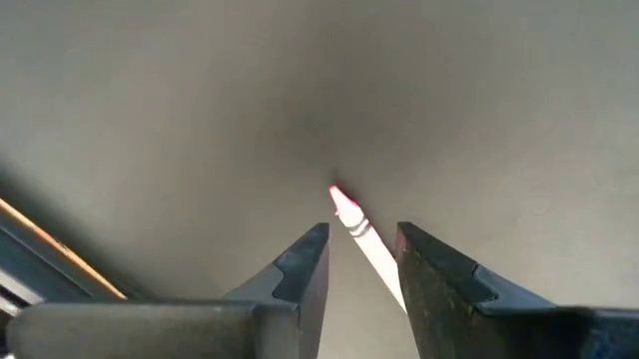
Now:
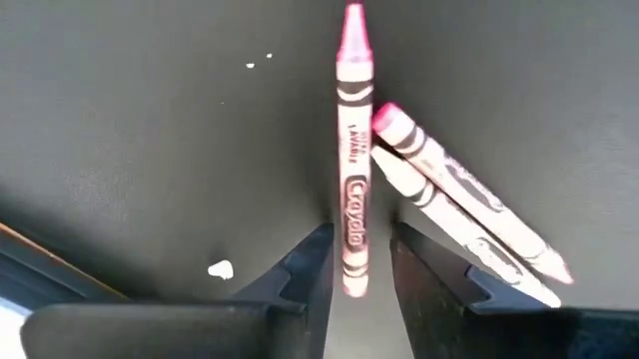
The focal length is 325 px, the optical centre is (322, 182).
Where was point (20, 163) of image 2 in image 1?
[140, 233]
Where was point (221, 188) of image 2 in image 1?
hidden
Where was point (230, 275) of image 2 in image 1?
hidden
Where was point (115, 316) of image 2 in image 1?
on the gripper
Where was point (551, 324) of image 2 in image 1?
on the gripper
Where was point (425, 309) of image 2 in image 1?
on the gripper
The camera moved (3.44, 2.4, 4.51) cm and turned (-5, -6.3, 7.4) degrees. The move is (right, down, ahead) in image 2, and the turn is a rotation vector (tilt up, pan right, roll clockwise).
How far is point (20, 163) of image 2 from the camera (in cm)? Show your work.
In image 1: (140, 233)
Lens distortion: small
Corrected for the turn = (140, 233) rotated by (5, 6.3, -7.4) degrees = (192, 222)
Disparity in x = 192 - 20 = 172 px
Pixels from centre = 192 - 322 = -130 px
Depth = (focal length * move right - pixels from centre * move ahead) / disparity = (325 * 3.44 - (-130) * 4.51) / 172 = (1118 - (-586.3)) / 172 = 1704.3 / 172 = 9.9 cm
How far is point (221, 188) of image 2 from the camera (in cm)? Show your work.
In image 1: hidden, so can't triangulate
Estimated depth: about 10.2 cm
